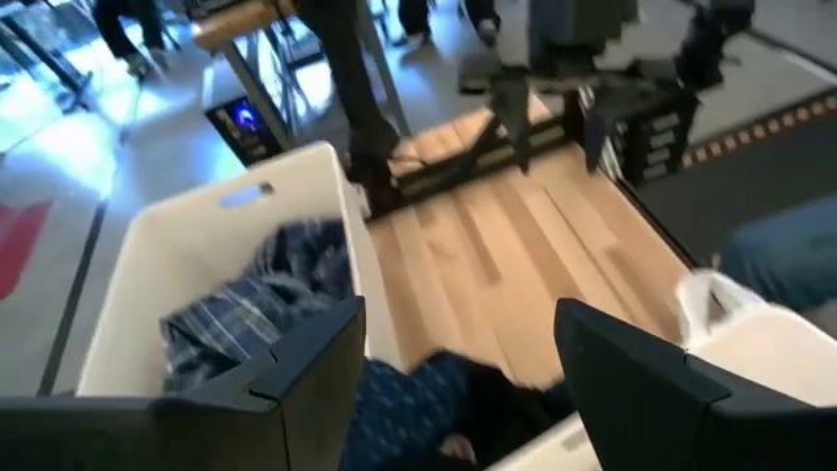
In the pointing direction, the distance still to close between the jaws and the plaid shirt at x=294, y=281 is 35 centimeters.
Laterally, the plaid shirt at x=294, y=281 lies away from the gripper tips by 16 centimeters to the left.
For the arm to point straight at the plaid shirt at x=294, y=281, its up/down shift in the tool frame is 16 centimeters down.
